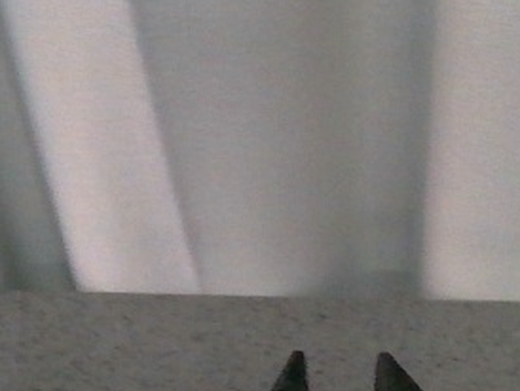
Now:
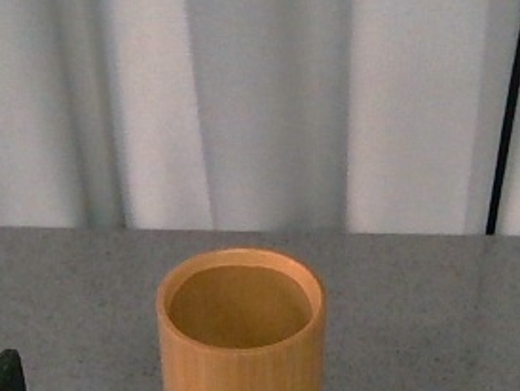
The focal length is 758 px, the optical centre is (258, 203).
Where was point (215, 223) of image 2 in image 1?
[203, 286]
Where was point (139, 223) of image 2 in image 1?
[84, 282]
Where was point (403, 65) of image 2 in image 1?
out of view
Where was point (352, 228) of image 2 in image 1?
[433, 292]
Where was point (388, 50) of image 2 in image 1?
out of view
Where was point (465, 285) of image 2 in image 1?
out of view
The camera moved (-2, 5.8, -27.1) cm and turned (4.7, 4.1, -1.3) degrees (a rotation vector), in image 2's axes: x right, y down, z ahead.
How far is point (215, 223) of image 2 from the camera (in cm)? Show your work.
In image 1: (203, 286)
Lens distortion: small
Without the rotation = (203, 286) rotated by (-4.7, -4.1, 1.3) degrees = (144, 349)
Disparity in y = 349 - 223 = 126 px
Pixels from centre = 349 - 203 = 146 px
Depth = (focal length · move down - pixels from centre · move ahead) / disparity = (758 · 5.8 - 146 · (-27.1)) / 126 = (4396.4 - (-3956.6)) / 126 = 8353 / 126 = 66.3 cm
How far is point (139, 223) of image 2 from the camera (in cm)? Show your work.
In image 1: (84, 282)
Lens distortion: small
Without the rotation = (84, 282) rotated by (-4.7, -4.1, 1.3) degrees = (21, 343)
Disparity in y = 343 - 223 = 120 px
Pixels from centre = 343 - 203 = 140 px
Depth = (focal length · move down - pixels from centre · move ahead) / disparity = (758 · 5.8 - 140 · (-27.1)) / 120 = (4396.4 - (-3794)) / 120 = 8190.4 / 120 = 68.3 cm
